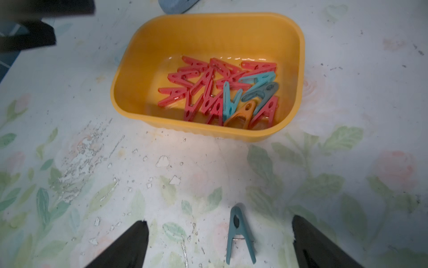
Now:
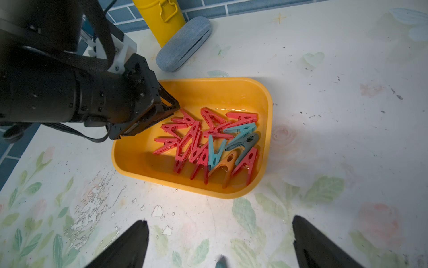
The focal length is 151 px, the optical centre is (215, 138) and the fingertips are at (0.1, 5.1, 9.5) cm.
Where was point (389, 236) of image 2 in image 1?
[404, 179]
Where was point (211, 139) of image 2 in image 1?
[227, 86]
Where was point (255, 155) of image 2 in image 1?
[276, 104]
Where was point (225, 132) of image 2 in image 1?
[241, 81]
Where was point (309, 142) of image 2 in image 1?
[330, 93]
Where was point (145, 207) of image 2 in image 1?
[149, 157]
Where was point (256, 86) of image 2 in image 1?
[283, 23]
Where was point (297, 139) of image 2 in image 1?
[317, 90]
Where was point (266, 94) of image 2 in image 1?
[297, 31]
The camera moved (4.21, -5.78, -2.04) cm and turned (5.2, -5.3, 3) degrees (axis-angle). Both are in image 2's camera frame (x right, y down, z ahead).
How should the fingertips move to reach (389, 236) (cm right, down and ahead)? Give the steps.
In image 1: (404, 179)
Lens distortion: small
Without the rotation = (404, 179) rotated by (-5.2, 5.3, -3) degrees = (454, 189)
Shift in x = 454 - 389 = 65 px
Pixels from centre = 454 - 215 = 239 px
Depth = (focal length * move right - pixels from centre * move ahead) / shift = (151 * 4.21 - 239 * (-2.04)) / 65 = (635.71 - (-487.56)) / 65 = 1123.27 / 65 = 17.3 cm
Right of the camera ≈ 20.0 cm
Down from the camera ≈ 10.5 cm
From the fingertips = (right, down, depth) - fingertips = (20.0, 10.5, 17.3) - (0.1, 5.1, 9.5) = (19.9, 5.4, 7.8) cm
Is that point where the fingertips would close? no
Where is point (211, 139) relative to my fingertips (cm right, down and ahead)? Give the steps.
In image 1: (227, 86)
Lens distortion: small, but non-square pixels can throw off triangulation
Depth ≈ 26.6 cm
Right of the camera = (x - centre x) * depth / focal length = (211 - 215) * 26.6 / 151 = -0.7 cm
Down from the camera = (y - centre y) * depth / focal length = (139 - 138) * 26.6 / 151 = 0.2 cm
From the fingertips = (right, down, depth) - fingertips = (-0.7, 0.2, 26.6) - (0.1, 5.1, 9.5) = (-0.8, -4.9, 17.1) cm
Is that point where the fingertips would close? no
